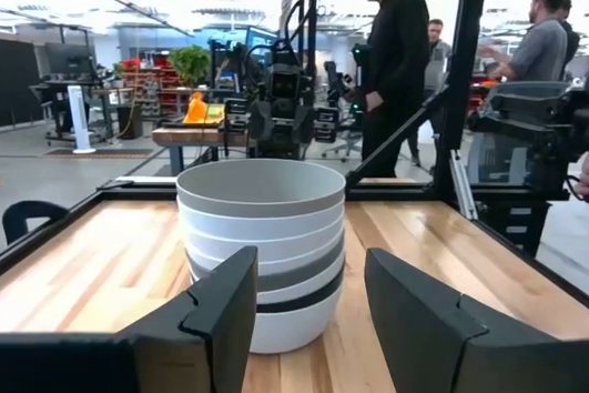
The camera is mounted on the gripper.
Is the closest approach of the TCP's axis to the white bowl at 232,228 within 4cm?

Nope

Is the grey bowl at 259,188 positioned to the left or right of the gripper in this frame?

Left

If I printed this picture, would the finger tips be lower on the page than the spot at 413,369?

Nope

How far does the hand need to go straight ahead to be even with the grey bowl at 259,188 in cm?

29cm

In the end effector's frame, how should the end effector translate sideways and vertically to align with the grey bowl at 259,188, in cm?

4cm left, 7cm down

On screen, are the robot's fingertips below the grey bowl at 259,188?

Yep

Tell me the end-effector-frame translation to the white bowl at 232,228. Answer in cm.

5cm left, 6cm down, 16cm forward

